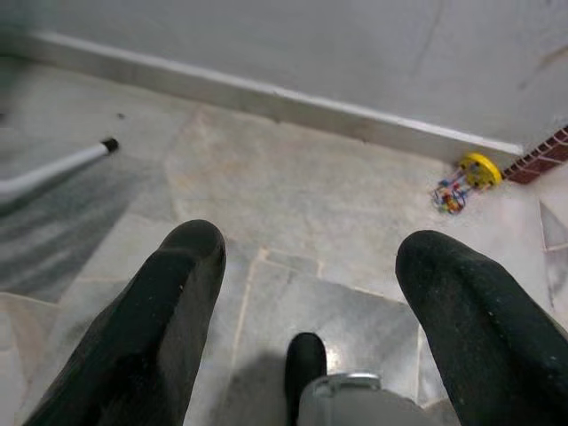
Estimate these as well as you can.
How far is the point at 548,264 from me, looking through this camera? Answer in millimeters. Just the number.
738

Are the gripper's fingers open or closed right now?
The gripper is open, with its two fingers spread apart.

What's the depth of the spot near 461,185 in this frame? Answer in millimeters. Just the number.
785

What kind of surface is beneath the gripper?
It is a floor of pale, stone-like tiles.

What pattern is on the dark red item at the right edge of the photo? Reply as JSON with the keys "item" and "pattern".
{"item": "dark red item at the right edge", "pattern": "grid of pale lines"}

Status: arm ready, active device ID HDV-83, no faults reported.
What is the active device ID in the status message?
The active device ID is HDV-83.

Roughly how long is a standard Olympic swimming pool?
An Olympic swimming pool is 50 metres long.

